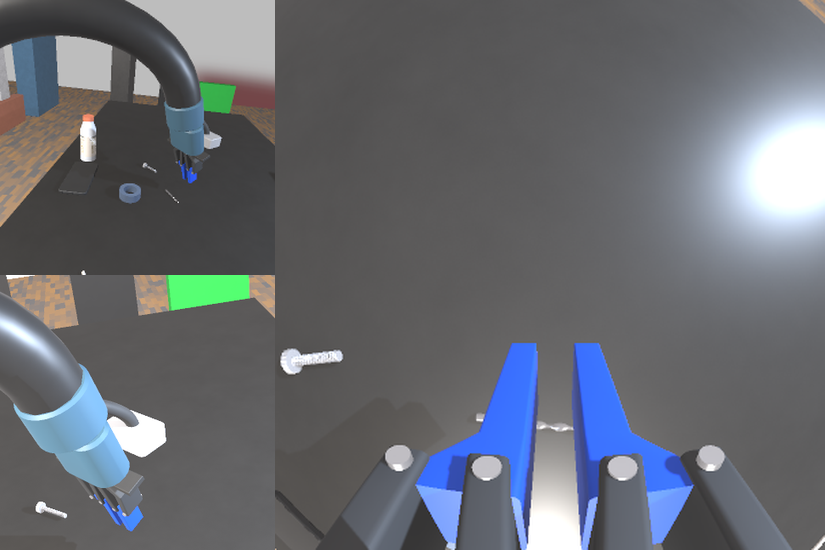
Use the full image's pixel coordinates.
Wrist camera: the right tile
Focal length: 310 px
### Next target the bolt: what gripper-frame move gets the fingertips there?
The end effector reaches the bolt with its fingertips after moving 14.5 centimeters left, 2.7 centimeters down and 3.3 centimeters forward.

